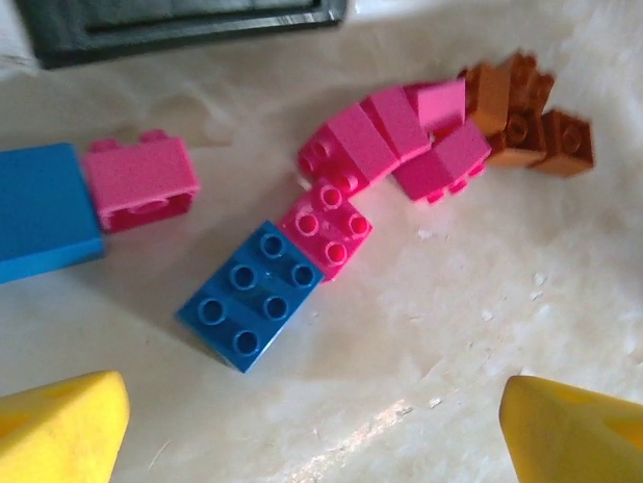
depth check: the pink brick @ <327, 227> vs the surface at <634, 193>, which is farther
I think the surface at <634, 193>.
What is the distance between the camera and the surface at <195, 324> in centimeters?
Roughly 13.8 centimetres.
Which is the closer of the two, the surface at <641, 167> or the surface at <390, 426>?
Going with the surface at <390, 426>.
